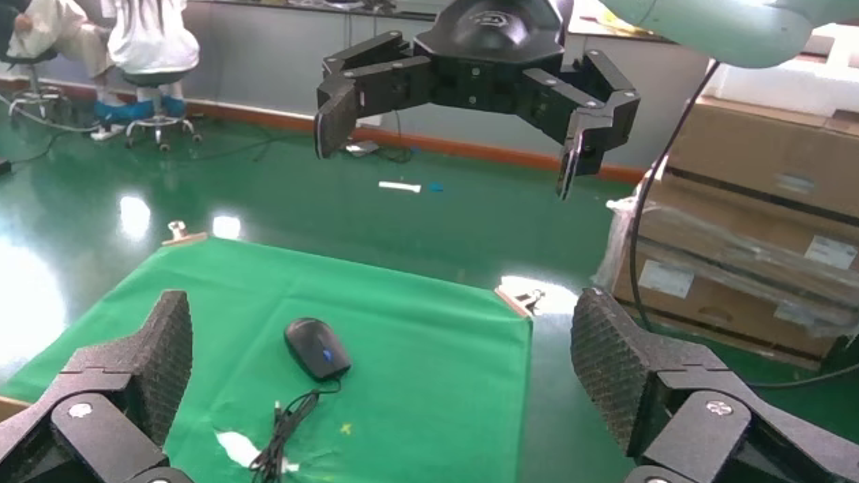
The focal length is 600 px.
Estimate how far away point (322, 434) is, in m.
0.657
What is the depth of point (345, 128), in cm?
33.4
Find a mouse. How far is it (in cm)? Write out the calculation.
Pixel: (317, 345)
Edge pixels: (297, 362), (336, 334)
Span in pixels = sqrt((336 - 297)^2 + (362 - 334)^2) = 48 px
Real span ≈ 6.2 cm
Depth = focal length * real span / span in pixels = 600 * 6.2 / 48 = 77.5 cm
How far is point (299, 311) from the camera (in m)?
0.837
